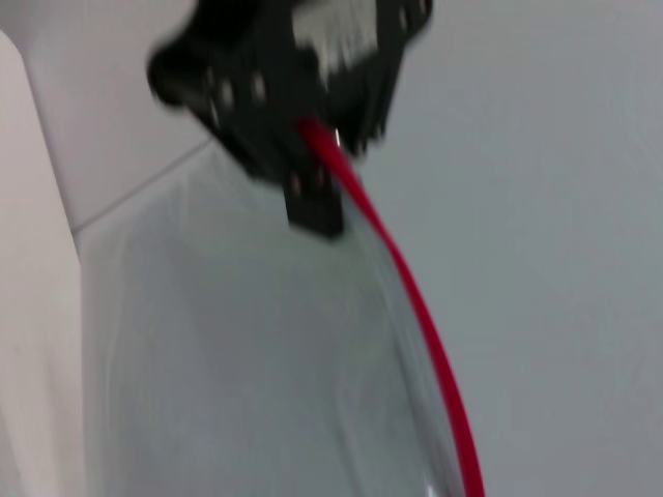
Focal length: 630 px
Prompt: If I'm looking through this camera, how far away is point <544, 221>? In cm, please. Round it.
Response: 41 cm

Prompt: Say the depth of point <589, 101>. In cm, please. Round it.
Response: 43 cm

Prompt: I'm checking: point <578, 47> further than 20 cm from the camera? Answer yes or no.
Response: Yes

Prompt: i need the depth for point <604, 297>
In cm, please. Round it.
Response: 38 cm

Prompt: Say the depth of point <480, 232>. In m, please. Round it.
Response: 0.42 m

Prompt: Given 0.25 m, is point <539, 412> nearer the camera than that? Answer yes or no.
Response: No

